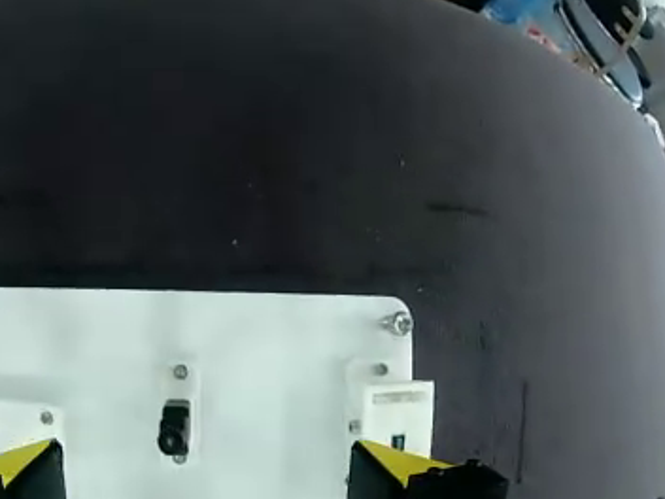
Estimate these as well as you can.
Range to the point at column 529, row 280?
21.1 cm.
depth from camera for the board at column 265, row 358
Close to 14.5 cm.
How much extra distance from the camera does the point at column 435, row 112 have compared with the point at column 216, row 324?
Roughly 7.5 cm.
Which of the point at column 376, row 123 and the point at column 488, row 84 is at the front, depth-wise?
Looks like the point at column 376, row 123.
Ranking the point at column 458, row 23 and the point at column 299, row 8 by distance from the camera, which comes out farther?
That's the point at column 458, row 23.
